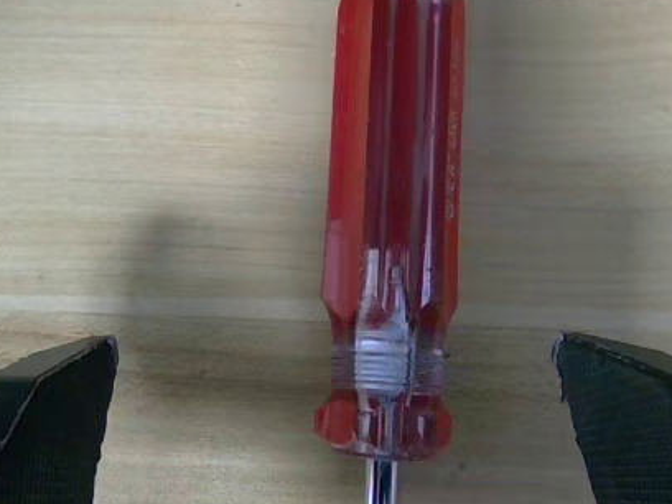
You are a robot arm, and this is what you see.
Depth-wise, pixel [325, 28] or pixel [55, 458]: which comes first? Format: JSON Answer: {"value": "pixel [55, 458]"}
For this image, determine the depth of the red-handled screwdriver located at [394, 198]. Give it in cm. Format: JSON Answer: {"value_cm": 10.6}
Please estimate how far the red-handled screwdriver located at [394, 198] lies from the light wooden table located at [0, 149]. Give it in cm. Format: JSON Answer: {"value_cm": 7.7}
Which of pixel [346, 409] or pixel [203, 144] is the shorter distance from the camera? Format: JSON Answer: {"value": "pixel [346, 409]"}
How far is pixel [346, 409] located from pixel [325, 28] (cm)? Format: JSON Answer: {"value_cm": 7.6}
How far do you reckon pixel [425, 144] is from pixel [168, 438] (cm)? Format: JSON Answer: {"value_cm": 6.8}
From the camera, how far is the light wooden table located at [0, 149] (cm)? Format: JSON Answer: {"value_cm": 12.2}
What's the z-distance of pixel [266, 308] from the camera (cm)? Format: JSON Answer: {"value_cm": 11.9}
